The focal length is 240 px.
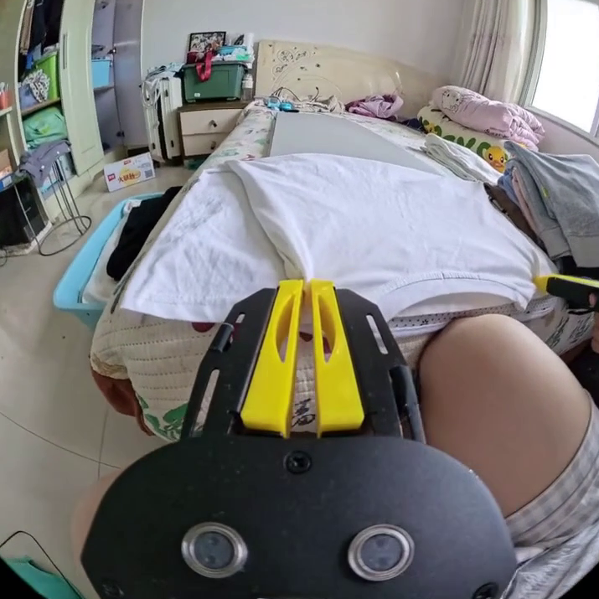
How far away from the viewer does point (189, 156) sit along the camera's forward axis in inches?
65.58

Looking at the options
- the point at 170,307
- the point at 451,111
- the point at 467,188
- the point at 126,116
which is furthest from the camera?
the point at 126,116

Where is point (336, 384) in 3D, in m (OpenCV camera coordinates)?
(0.012, 0.027, 0.073)

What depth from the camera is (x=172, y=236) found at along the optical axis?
23.2 cm

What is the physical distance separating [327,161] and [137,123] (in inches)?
109.28

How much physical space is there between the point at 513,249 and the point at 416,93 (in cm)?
272.2

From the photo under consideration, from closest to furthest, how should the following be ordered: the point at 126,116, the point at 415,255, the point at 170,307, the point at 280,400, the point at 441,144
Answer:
the point at 280,400 → the point at 170,307 → the point at 415,255 → the point at 441,144 → the point at 126,116

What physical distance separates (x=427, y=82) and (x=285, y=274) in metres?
3.090

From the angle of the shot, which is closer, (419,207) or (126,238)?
(419,207)

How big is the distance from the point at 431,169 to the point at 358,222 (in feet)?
1.778

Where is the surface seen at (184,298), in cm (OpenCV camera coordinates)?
(-9.7, 0.0, 18.5)

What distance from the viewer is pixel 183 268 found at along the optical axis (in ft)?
0.653

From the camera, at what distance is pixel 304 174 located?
346 mm

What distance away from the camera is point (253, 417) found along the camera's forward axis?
0.064 metres

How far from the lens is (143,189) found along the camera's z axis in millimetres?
1477

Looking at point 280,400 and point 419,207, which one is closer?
point 280,400

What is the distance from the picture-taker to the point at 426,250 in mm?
253

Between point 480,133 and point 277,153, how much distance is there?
156.5 cm

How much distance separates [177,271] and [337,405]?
0.187 meters

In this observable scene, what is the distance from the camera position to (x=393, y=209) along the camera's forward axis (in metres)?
0.309

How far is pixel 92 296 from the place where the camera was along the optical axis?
1.620 feet

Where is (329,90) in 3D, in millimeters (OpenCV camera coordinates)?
(290, -2017, 1713)

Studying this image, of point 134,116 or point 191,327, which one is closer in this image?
point 191,327
